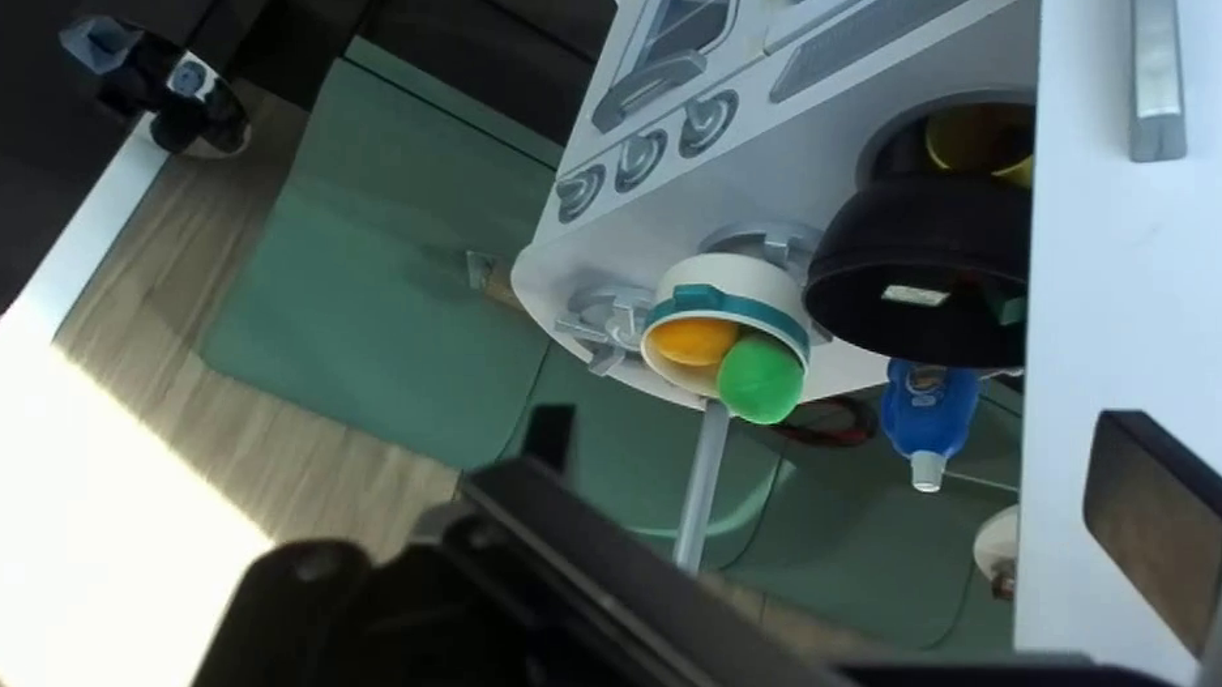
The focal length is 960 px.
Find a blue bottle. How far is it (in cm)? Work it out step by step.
Location: (928, 408)
Edges: (880, 410), (967, 437)
Size in the image = sqrt((967 - 880)^2 + (437 - 410)^2) = 91 px
Physical size ≈ 7.1 cm
Depth = focal length * physical size / size in the image = 960 * 7.1 / 91 = 74.9 cm
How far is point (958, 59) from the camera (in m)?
0.557
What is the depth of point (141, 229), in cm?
234.1
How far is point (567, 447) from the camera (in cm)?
13.9
